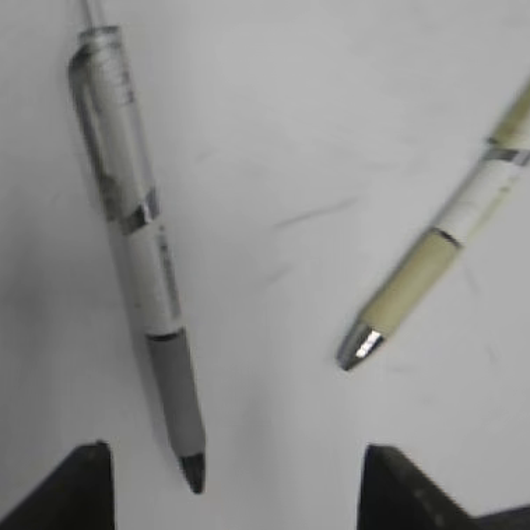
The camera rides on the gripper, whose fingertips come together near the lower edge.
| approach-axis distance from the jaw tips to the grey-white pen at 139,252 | 9 cm. |
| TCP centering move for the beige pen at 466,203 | Right: 8 cm, then up: 3 cm. |
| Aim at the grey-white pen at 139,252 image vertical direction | Up. |
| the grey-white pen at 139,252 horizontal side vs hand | Left. |
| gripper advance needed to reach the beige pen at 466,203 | 13 cm. |
